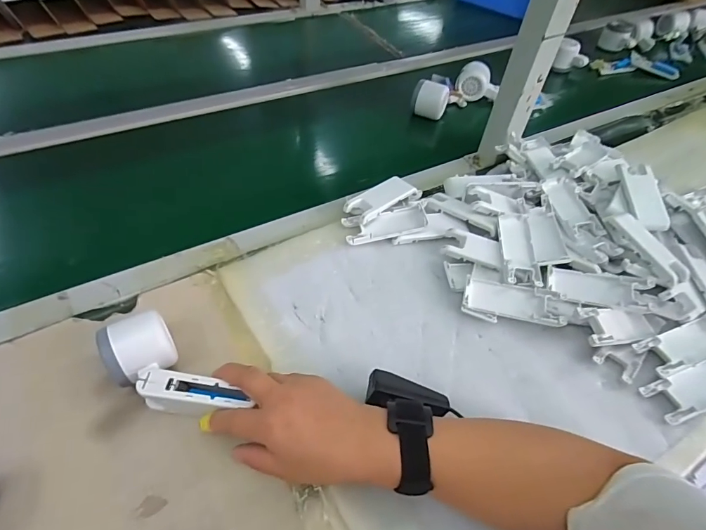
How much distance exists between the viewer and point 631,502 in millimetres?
268

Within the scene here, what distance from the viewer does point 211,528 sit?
0.31 meters

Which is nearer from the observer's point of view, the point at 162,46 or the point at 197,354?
the point at 197,354

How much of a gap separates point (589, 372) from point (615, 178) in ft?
0.89

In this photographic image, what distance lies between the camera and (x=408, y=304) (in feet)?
1.54

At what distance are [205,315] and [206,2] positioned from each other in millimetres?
817

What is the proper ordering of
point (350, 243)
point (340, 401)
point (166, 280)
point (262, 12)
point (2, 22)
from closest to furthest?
point (340, 401) < point (166, 280) < point (350, 243) < point (2, 22) < point (262, 12)

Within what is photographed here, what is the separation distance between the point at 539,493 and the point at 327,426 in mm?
161

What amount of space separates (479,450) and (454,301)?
178mm

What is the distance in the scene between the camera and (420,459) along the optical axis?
0.30 meters

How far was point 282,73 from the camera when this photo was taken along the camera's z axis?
98.4cm

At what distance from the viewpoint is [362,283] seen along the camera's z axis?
48.1cm

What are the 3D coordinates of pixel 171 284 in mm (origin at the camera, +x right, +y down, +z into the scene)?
(-204, 22, 453)

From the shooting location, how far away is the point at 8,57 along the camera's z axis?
789 mm

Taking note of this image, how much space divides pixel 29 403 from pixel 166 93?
0.79m

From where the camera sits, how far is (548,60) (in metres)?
0.52

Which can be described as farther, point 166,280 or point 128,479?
point 166,280

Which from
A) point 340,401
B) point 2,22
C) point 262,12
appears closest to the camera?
point 340,401

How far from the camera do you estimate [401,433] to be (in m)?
0.31

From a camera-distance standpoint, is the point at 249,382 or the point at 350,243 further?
the point at 350,243

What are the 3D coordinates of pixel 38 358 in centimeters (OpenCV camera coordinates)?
(-30.4, 9.0, 38.6)

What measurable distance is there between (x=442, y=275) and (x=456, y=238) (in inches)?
2.03

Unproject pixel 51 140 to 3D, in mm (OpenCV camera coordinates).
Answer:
(-467, -193, 620)
